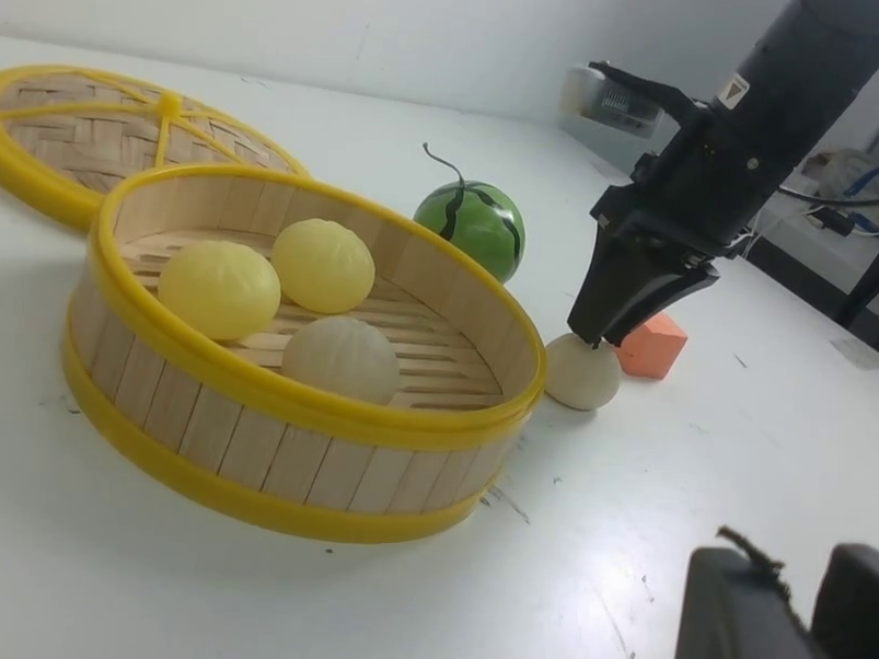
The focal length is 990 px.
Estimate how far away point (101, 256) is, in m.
0.411
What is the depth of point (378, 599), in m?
0.400
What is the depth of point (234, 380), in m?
0.378
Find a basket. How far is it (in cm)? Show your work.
Pixel: (317, 464)
Opposite edges: (85, 271), (511, 444)
Size in pixels = √((511 − 85)² + (444 − 271)²) = 460 px
Physical size ≈ 19.8 cm
Distance = focal length × physical size ÷ size in pixels = 990 × 19.8 ÷ 460 = 42.6 cm
